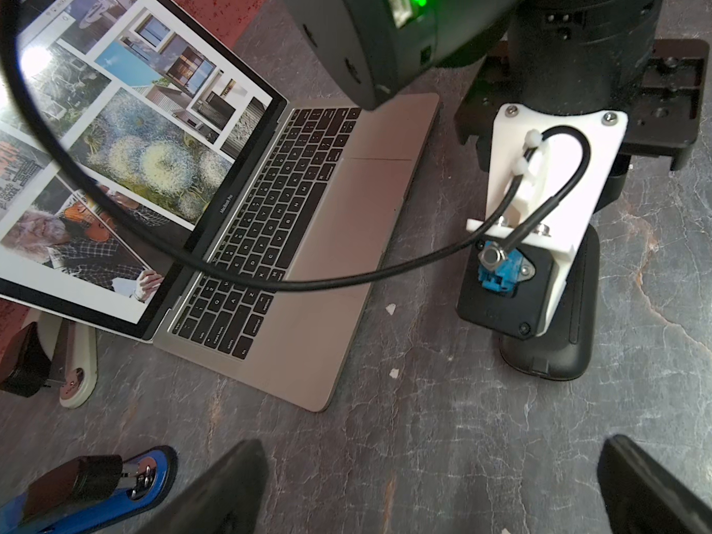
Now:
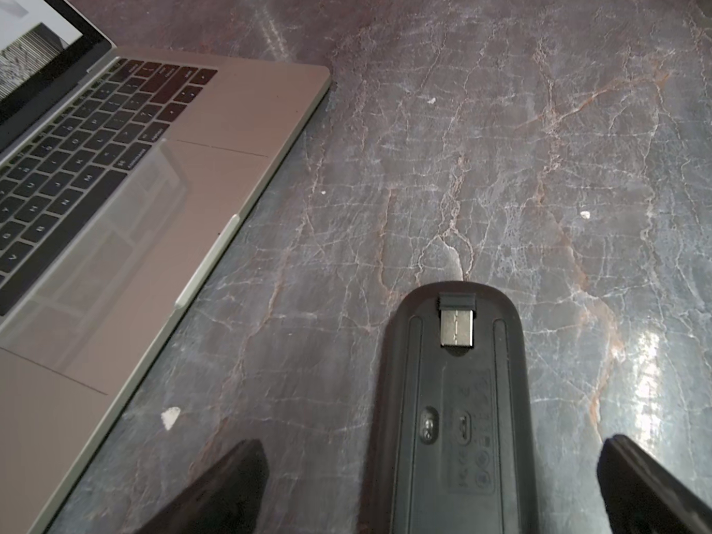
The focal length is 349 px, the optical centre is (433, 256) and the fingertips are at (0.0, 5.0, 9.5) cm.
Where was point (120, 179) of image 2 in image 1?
[324, 187]
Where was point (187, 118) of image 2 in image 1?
[352, 143]
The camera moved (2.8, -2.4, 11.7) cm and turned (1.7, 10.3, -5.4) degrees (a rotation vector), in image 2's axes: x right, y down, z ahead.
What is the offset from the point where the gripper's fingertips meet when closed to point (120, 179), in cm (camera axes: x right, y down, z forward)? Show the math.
In image 1: (324, 187)
Lens distortion: small
Without the rotation = (324, 187) rotated by (-1.7, -10.3, 5.4) degrees = (258, 179)
Disparity in x = 258 - 120 = 138 px
Pixels from centre = 258 - 433 = -175 px
Depth = (focal length * move right - pixels from centre * move ahead) / disparity = (349 * 2.8 - (-175) * 11.7) / 138 = (977.2 - (-2047.5)) / 138 = 3024.7 / 138 = 21.9 cm
Right of the camera ~ -19.6 cm
Down from the camera ~ -4.5 cm
Offset = (right, down, depth) - fingertips = (-19.6, -4.5, 21.9) - (0.0, 5.0, 9.5) = (-19.6, -9.5, 12.4) cm
Between the fingers? no
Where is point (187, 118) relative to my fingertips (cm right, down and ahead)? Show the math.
In image 1: (352, 143)
Lens distortion: small
Without the rotation = (352, 143) rotated by (-1.7, -10.3, 5.4) degrees = (295, 138)
Disparity in x = 295 - 187 = 108 px
Pixels from centre = 295 - 433 = -138 px
Depth = (focal length * move right - pixels from centre * move ahead) / disparity = (349 * 2.8 - (-138) * 11.7) / 108 = (977.2 - (-1614.6)) / 108 = 2591.8 / 108 = 24.0 cm
Right of the camera ~ -16.9 cm
Down from the camera ~ -8.9 cm
Offset = (right, down, depth) - fingertips = (-16.9, -8.9, 24.0) - (0.0, 5.0, 9.5) = (-16.9, -13.9, 14.5) cm
Between the fingers? no
